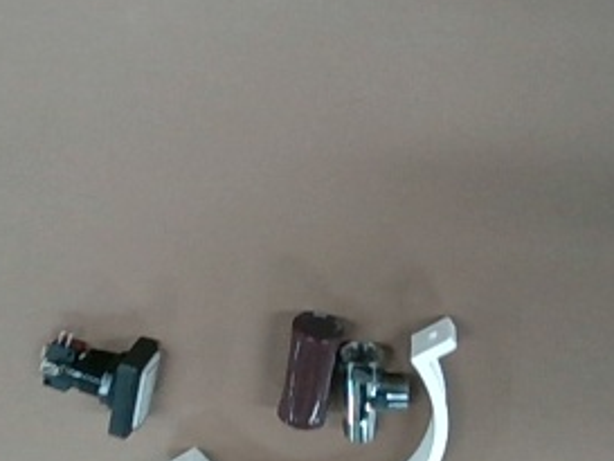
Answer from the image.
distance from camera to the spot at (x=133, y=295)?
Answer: around 0.485 metres
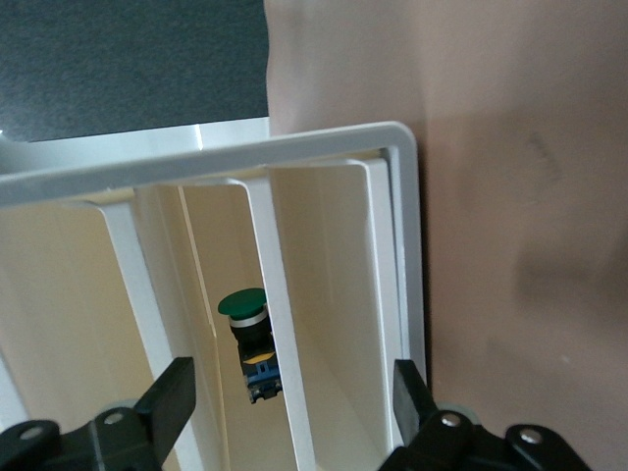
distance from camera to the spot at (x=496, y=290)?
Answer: around 0.172 metres
